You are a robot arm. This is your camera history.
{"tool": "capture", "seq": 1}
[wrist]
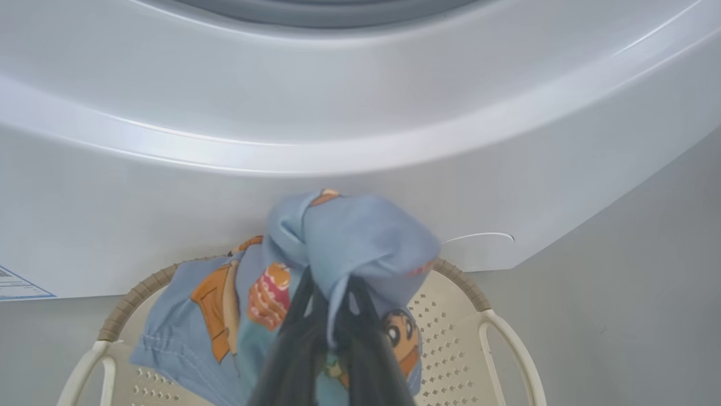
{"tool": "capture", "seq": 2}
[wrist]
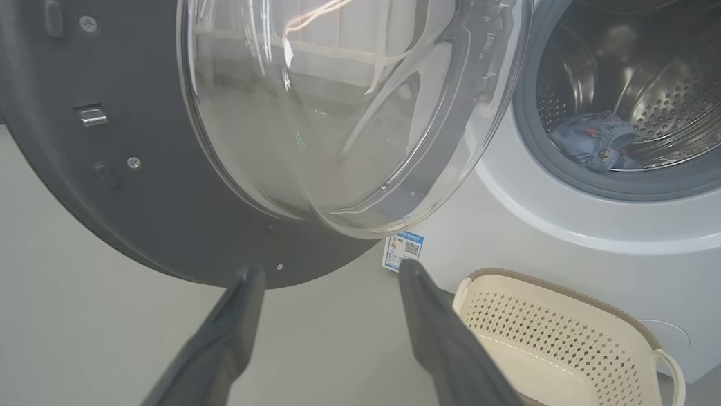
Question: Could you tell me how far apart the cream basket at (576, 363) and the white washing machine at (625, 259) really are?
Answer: 19.1 centimetres

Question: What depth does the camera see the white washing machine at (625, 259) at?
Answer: 49.1 centimetres or so.

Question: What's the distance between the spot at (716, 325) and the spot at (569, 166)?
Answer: approx 30.6 centimetres

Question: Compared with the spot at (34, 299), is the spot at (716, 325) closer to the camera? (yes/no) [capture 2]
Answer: Yes

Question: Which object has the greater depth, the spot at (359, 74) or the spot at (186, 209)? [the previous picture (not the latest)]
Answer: The spot at (186, 209) sits farther back.

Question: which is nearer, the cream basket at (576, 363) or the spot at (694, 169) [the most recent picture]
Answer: It looks like the spot at (694, 169) is nearer.

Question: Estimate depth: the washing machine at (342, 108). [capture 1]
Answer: Roughly 18.0 centimetres.

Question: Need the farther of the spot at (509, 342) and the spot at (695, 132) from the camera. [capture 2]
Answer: The spot at (509, 342) is farther.

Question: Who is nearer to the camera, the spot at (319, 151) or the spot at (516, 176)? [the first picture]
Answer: Going with the spot at (319, 151).

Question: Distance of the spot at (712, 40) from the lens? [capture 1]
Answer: The spot at (712, 40) sits about 16.2 centimetres away.

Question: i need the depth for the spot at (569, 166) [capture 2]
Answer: The spot at (569, 166) sits about 48.4 centimetres away.

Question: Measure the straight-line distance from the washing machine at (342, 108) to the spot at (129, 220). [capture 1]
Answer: 15.1 centimetres

